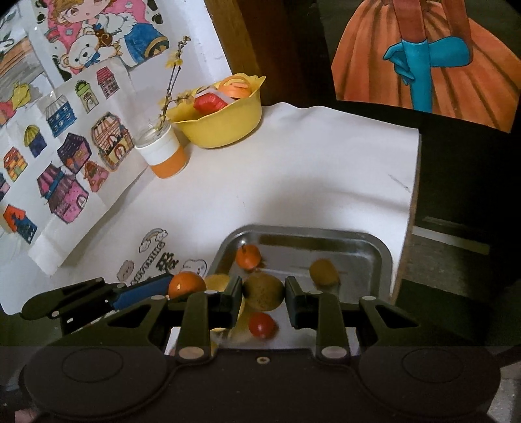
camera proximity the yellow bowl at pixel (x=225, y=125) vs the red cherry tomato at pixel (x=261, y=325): The red cherry tomato
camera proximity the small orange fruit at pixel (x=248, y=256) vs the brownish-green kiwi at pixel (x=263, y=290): The brownish-green kiwi
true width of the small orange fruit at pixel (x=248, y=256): 3.1 centimeters
